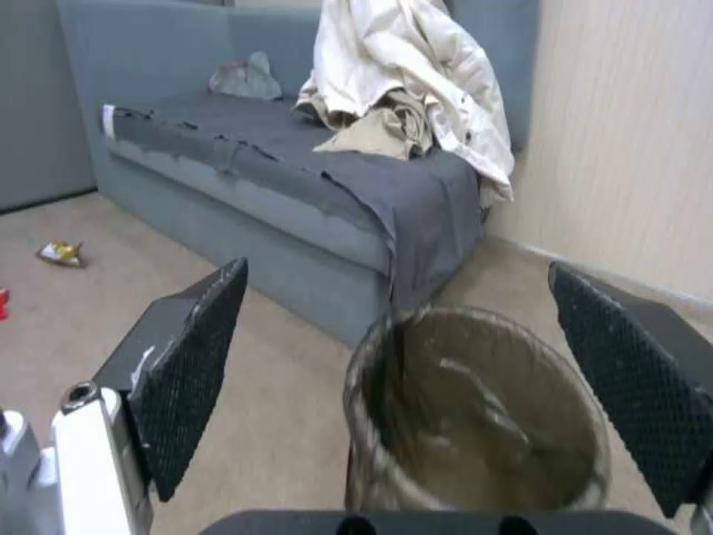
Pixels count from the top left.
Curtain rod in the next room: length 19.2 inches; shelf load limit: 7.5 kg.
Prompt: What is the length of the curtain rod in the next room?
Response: The curtain rod in the next room is 19.2 inches long.

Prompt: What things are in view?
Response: There is a sofa with a dark cover, a pile of light-coloured fabric, a small grey bundle, a lined bin, a small wrapper, part of a red object and the gripper's fingers.

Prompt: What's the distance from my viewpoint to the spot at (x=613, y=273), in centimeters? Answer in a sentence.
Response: It's about 111.5 cm away.

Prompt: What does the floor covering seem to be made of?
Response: Beige carpet or a carpet-like material

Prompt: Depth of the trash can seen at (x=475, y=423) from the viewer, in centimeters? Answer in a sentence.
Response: The camera is 47.4 cm from the trash can seen at (x=475, y=423).

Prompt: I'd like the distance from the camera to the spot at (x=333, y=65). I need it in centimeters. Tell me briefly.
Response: Depth: 111.0 cm.

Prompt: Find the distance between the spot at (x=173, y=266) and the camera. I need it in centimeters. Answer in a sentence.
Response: It's 104.2 cm away.

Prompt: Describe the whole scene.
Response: A gripper with two dark textured fingers is held over an open, lined bin on a beige floor. Behind it is a blue-grey sofa with a dark cloth spread over the seat and a heap of cream and tan fabric on top. A small shiny wrapper and part of something red lie on the floor to the left.

